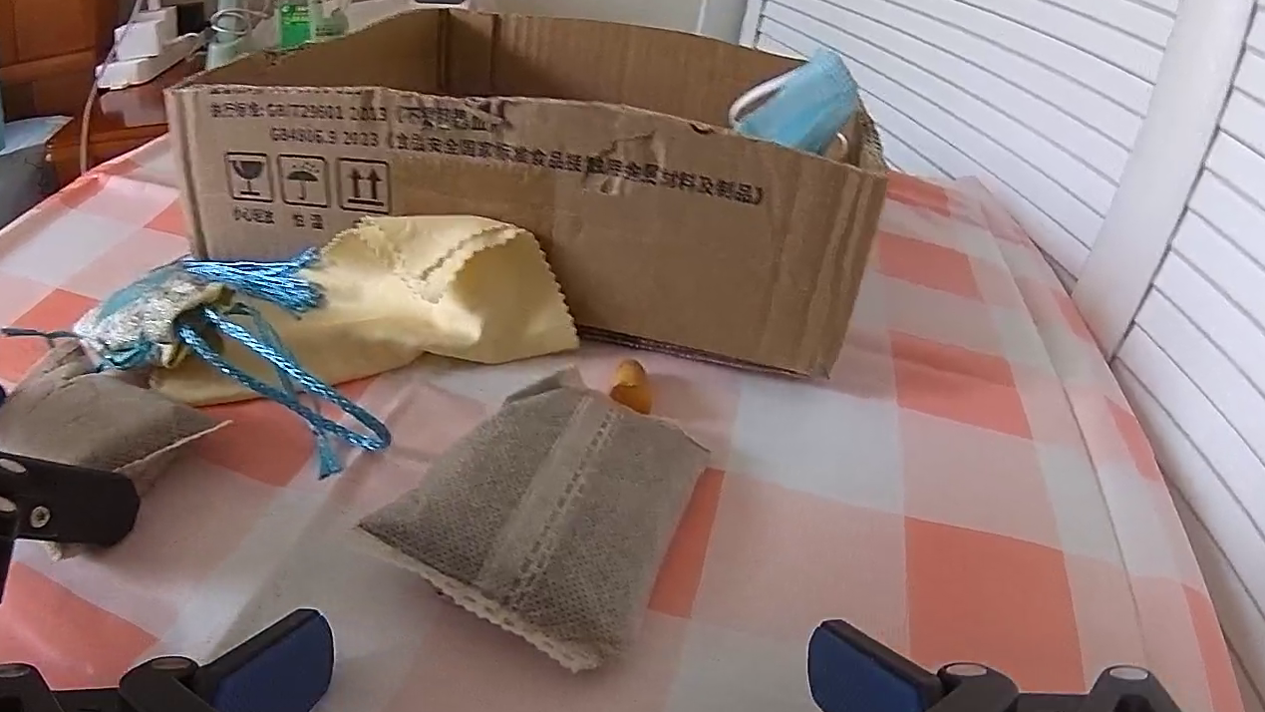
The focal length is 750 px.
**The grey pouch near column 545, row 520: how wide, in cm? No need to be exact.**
6 cm.

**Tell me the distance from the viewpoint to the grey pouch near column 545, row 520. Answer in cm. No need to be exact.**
17 cm.

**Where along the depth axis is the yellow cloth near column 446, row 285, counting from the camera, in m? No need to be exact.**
0.22 m.

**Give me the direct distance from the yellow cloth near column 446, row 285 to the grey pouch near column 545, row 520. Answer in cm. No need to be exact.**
9 cm.

